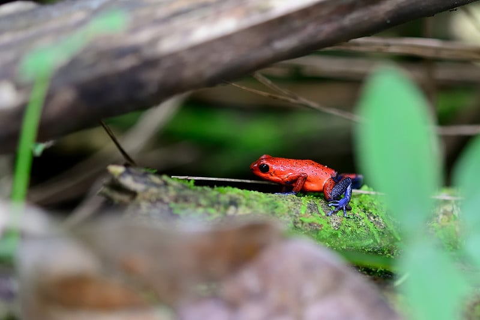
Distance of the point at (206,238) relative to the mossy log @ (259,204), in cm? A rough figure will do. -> 3 cm
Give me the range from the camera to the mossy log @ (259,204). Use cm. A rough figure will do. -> 14 cm
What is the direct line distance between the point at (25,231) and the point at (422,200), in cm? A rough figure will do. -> 6 cm
